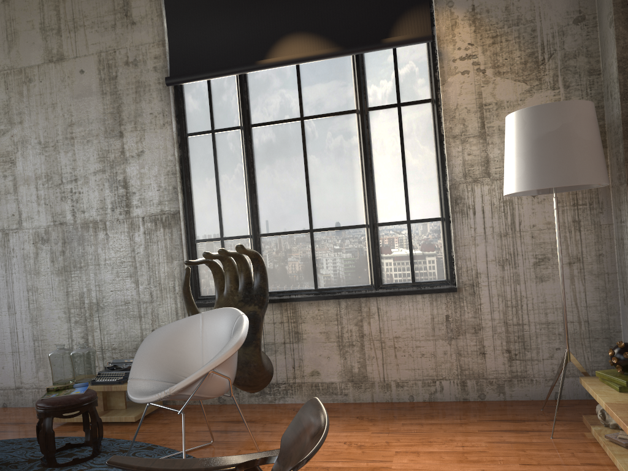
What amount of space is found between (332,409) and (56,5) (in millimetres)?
4797

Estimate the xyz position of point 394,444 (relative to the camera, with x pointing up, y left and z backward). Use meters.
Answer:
(-1.33, -0.56, -3.77)

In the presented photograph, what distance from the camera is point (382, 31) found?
4678mm

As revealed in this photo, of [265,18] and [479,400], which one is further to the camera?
[265,18]

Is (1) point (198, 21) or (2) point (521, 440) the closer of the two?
(2) point (521, 440)

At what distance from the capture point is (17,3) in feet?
18.3

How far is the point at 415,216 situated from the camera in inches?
189

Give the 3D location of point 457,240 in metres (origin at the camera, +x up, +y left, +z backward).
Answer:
(0.11, -1.22, -4.62)

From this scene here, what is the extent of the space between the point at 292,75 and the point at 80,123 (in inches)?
87.1

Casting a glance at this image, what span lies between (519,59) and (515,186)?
136 centimetres

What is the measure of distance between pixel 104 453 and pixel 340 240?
102 inches

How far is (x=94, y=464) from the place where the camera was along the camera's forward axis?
3864 millimetres

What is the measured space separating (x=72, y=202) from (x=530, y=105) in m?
4.39

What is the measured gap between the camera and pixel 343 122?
4.93 m

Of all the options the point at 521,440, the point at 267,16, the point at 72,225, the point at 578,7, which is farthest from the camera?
the point at 72,225

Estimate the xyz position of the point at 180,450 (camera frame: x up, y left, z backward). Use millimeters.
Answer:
(-1459, 986, -4018)

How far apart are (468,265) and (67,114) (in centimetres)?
417

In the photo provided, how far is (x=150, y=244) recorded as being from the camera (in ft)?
17.4

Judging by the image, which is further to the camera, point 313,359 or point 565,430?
point 313,359

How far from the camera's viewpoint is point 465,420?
415cm

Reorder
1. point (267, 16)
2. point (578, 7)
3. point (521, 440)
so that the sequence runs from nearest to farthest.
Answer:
point (521, 440) → point (578, 7) → point (267, 16)

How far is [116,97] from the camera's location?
17.5ft

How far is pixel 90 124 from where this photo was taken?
5.42 meters
